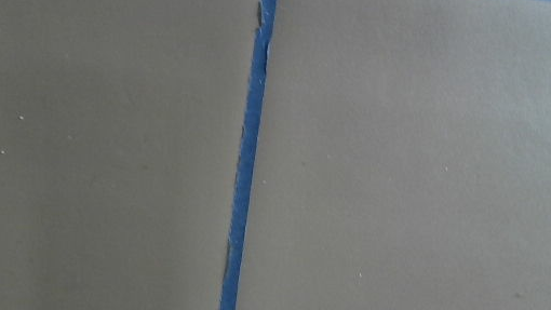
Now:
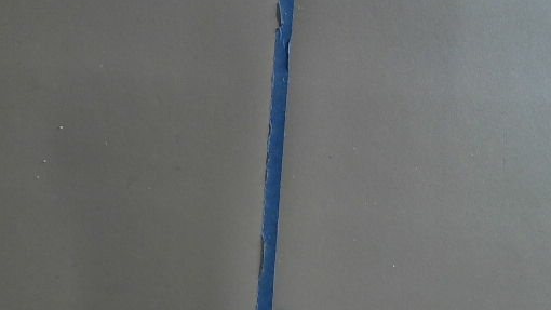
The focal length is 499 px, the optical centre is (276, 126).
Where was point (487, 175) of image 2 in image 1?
[460, 191]
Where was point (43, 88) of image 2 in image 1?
[5, 74]
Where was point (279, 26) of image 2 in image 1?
[259, 25]
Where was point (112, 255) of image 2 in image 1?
[74, 252]
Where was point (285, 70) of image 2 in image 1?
[263, 72]
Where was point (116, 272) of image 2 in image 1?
[76, 270]
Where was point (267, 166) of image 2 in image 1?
[239, 170]
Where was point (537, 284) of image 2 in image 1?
[499, 300]
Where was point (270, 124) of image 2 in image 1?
[245, 127]
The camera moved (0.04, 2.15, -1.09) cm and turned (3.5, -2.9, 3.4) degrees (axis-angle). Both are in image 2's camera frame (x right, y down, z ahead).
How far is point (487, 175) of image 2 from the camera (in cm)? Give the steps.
Match in image 1: (460, 191)
Lens distortion: small
Corrected for the turn = (460, 191) rotated by (-3.5, 2.9, -3.4) degrees = (496, 212)
Shift in y = 212 - 175 = 37 px
Pixels from centre = 212 - 126 = 86 px
Depth = (focal length × move down - pixels from centre × move ahead) / shift = (499 × 2.15 - 86 × (-1.09)) / 37 = (1072.85 - (-93.74)) / 37 = 1166.59 / 37 = 31.5 cm
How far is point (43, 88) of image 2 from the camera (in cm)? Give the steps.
Match in image 1: (5, 74)
Lens distortion: small
Corrected for the turn = (5, 74) rotated by (-3.5, 2.9, -3.4) degrees = (36, 121)
Shift in y = 121 - 88 = 33 px
Pixels from centre = 121 - 126 = -5 px
Depth = (focal length × move down - pixels from centre × move ahead) / shift = (499 × 2.15 - (-5) × (-1.09)) / 33 = (1072.85 - 5.45) / 33 = 1067.4 / 33 = 32.3 cm
